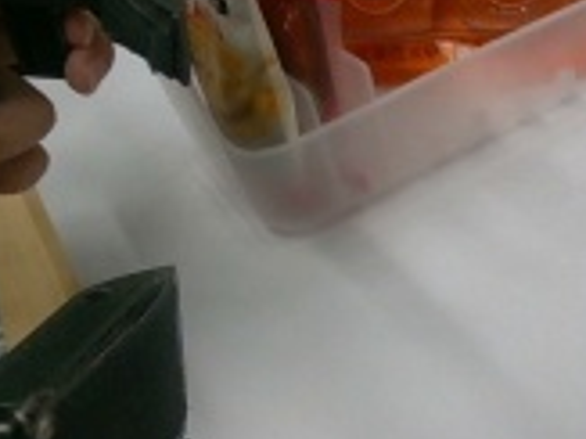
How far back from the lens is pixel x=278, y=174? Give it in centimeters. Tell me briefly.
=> Along the camera's viewing axis, pixel x=278, y=174 is 32.1cm out.
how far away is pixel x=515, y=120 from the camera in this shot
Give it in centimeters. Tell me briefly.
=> The depth of pixel x=515, y=120 is 36.6cm.
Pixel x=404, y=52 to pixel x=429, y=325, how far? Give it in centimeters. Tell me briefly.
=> The estimated distance from pixel x=429, y=325 to pixel x=404, y=52 is 18.3cm.
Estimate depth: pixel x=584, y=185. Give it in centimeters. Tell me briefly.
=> From the lens, pixel x=584, y=185 is about 32.4cm away.
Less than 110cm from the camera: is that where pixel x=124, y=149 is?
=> yes
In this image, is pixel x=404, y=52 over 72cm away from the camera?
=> no
